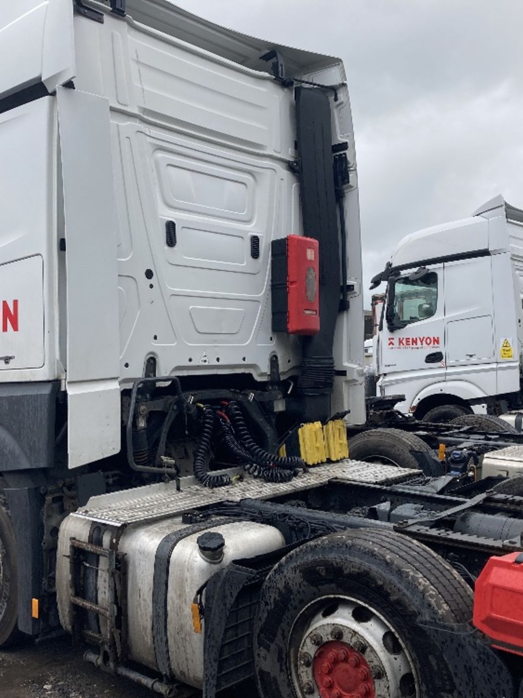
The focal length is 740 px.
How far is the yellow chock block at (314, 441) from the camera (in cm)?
491.8
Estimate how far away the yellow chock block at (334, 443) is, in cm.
507.8
